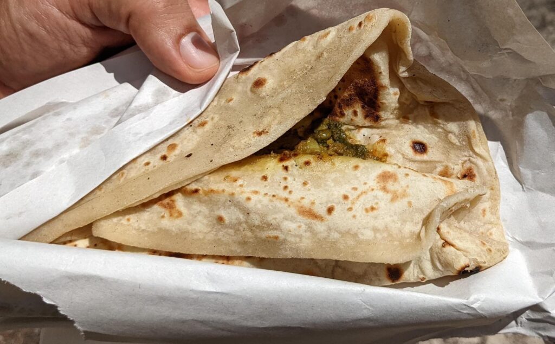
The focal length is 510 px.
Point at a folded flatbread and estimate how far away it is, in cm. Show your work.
Location: (317, 169)
Edge pixels: (27, 236), (486, 150)
Apparent span = sqrt((486 - 27)**2 + (236 - 150)**2) = 467 px
True span ~ 19.5 cm
Depth = focal length * true span / apparent span = 510 * 19.5 / 467 = 21.3 cm
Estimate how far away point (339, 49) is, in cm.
20.2
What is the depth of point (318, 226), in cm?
20.2
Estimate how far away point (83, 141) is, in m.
0.220
